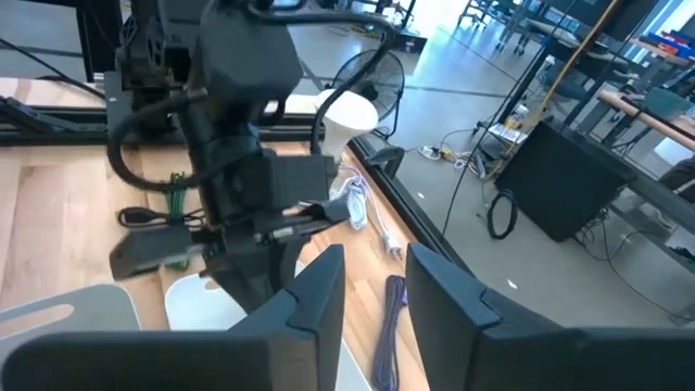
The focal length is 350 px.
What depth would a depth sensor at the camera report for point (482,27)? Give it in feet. 18.6
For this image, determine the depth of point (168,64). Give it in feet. 0.8
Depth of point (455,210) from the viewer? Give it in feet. 7.3
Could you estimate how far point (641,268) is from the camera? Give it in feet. 7.7
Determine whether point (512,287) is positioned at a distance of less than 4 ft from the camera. No.
